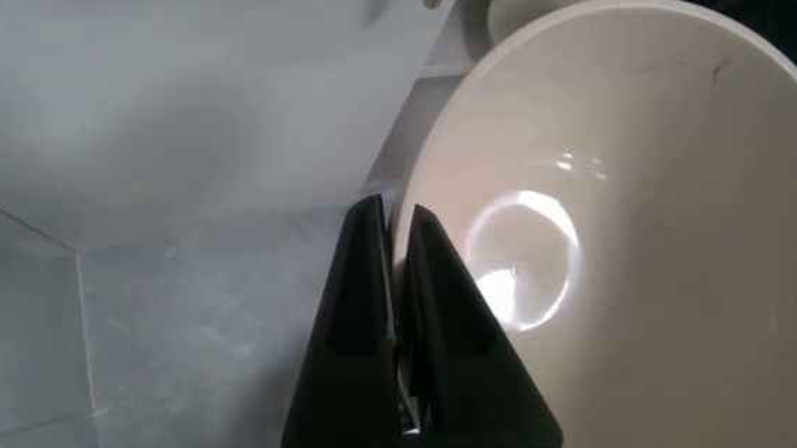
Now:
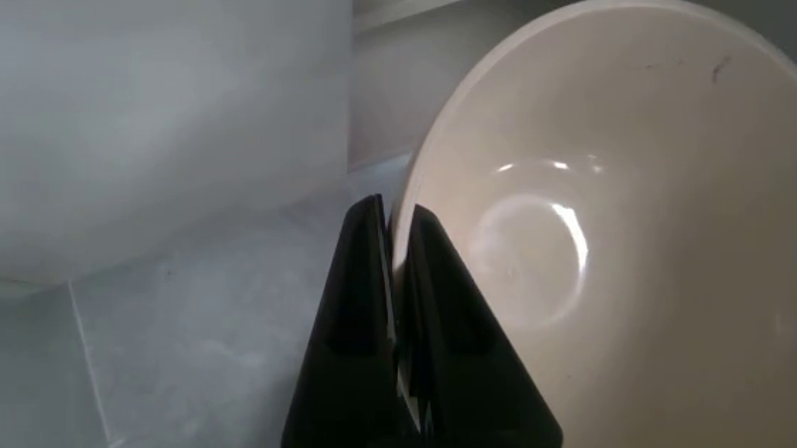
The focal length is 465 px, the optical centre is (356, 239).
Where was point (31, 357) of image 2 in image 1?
[43, 316]
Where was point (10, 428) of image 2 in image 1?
[22, 377]
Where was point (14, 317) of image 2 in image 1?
[35, 276]
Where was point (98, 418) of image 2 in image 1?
[86, 387]
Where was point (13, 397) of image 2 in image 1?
[27, 349]
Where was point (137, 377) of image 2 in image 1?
[130, 352]
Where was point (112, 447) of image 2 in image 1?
[96, 415]
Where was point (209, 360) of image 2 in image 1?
[202, 344]
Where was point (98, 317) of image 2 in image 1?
[101, 291]
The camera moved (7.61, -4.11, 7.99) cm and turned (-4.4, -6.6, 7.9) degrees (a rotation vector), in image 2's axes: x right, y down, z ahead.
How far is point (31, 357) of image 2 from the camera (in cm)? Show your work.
In image 1: (43, 316)
Lens distortion: small
With the camera's turn undone = (43, 316) rotated by (4.4, 6.6, -7.9) degrees = (128, 311)
Parallax in x = 128 - 31 = 97 px
Pixels from centre = 128 - 356 = -228 px
Depth = (focal length · move right - pixels from centre · move ahead) / parallax = (465 · 7.61 - (-228) · 7.99) / 97 = (3538.65 - (-1821.72)) / 97 = 5360.37 / 97 = 55.3 cm
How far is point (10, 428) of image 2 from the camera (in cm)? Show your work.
In image 1: (22, 377)
Lens distortion: small
With the camera's turn undone = (22, 377) rotated by (4.4, 6.6, -7.9) degrees = (120, 368)
Parallax in x = 120 - 10 = 110 px
Pixels from centre = 120 - 356 = -236 px
Depth = (focal length · move right - pixels from centre · move ahead) / parallax = (465 · 7.61 - (-236) · 7.99) / 110 = (3538.65 - (-1885.64)) / 110 = 5424.29 / 110 = 49.3 cm
